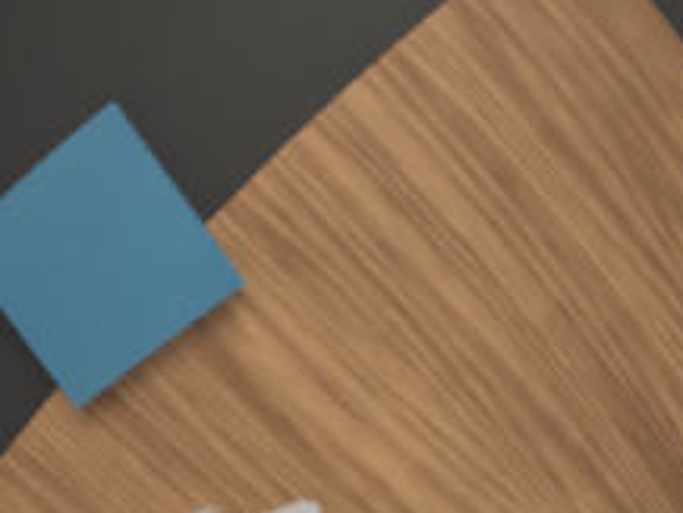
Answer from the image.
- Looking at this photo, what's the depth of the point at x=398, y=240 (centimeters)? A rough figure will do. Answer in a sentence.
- Its depth is about 14 cm.
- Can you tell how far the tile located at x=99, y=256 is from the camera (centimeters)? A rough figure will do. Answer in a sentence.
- It's about 13 cm away.
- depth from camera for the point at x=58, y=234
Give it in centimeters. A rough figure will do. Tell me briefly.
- Roughly 13 cm from the viewpoint.
